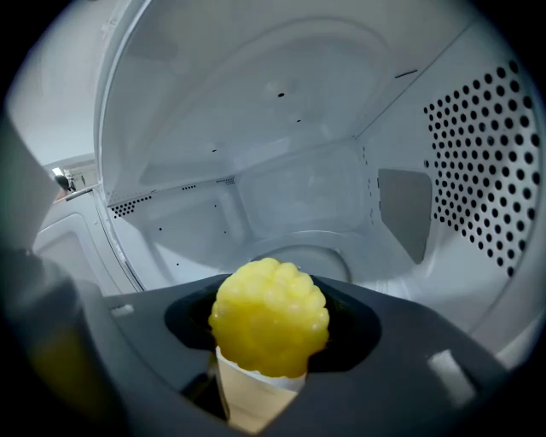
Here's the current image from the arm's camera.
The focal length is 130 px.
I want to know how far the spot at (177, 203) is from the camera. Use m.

0.19 meters

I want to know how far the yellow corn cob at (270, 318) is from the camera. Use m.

0.07 meters

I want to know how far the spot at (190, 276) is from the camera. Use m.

0.19 meters

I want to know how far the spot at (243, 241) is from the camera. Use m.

0.31 meters

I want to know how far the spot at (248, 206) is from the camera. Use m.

0.32 meters

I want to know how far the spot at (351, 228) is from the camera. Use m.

0.22 meters

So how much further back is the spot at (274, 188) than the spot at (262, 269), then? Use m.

0.18 meters

